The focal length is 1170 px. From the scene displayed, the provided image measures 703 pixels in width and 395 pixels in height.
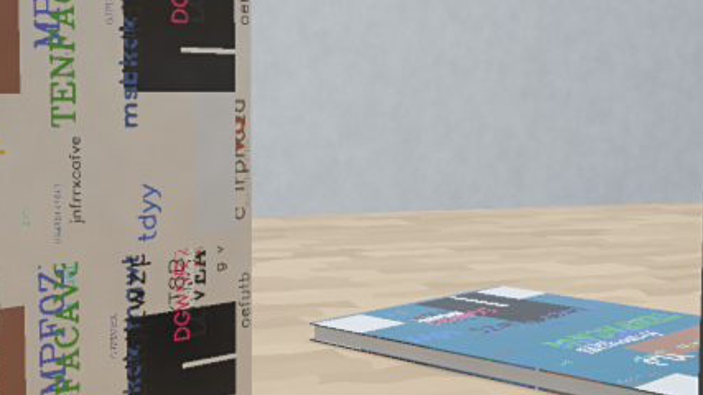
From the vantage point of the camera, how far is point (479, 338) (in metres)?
0.56

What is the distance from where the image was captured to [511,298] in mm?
661

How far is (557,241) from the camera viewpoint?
98.7 cm

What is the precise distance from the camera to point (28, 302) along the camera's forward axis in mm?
272

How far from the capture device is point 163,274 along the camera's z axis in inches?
11.77

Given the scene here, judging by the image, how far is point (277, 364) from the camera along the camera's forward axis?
53.8 cm

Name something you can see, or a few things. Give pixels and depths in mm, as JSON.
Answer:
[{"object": "book", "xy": [540, 344], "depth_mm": 542}]
